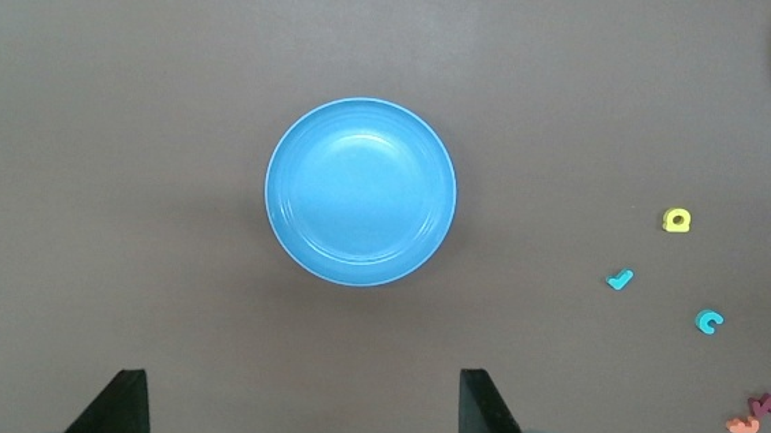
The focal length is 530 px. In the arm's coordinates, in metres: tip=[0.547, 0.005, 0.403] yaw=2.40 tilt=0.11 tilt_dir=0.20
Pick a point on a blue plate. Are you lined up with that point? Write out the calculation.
Blue plate: at (360, 193)
Where the gripper would land: (353, 173)
Error right in the image ~ 0.008 m
Error up in the image ~ -0.022 m
Image right, in the arm's axes = (cos(yaw), sin(yaw)) = (cos(2.40), sin(2.40)) = (-0.737, 0.675)
Image up, in the arm's axes = (-sin(yaw), cos(yaw)) = (-0.675, -0.737)
Move = error right * image right + error up * image up = 0.008 * (-0.737, 0.675) + (-0.022) * (-0.675, -0.737) = (0.009, 0.022) m
Goal = tip + move = (0.547, 0.005) + (0.009, 0.022) = (0.556, 0.027) m
Length of the move = sqrt(0.009**2 + 0.022**2) = 0.024 m
Lined up (within 0.02 m)? 0.024 >= 0.02, so no
